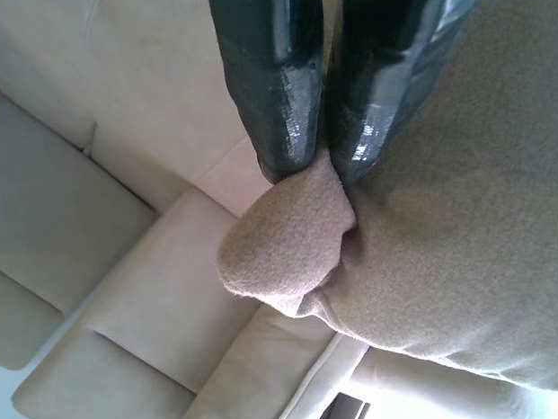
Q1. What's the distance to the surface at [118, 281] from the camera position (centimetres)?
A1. About 85.1cm

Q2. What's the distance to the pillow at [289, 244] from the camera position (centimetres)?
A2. About 7.6cm

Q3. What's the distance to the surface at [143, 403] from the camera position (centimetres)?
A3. About 85.4cm

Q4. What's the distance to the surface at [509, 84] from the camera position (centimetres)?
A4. About 9.3cm

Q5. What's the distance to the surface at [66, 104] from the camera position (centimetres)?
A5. About 90.4cm

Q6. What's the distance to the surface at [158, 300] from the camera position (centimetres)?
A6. About 85.4cm

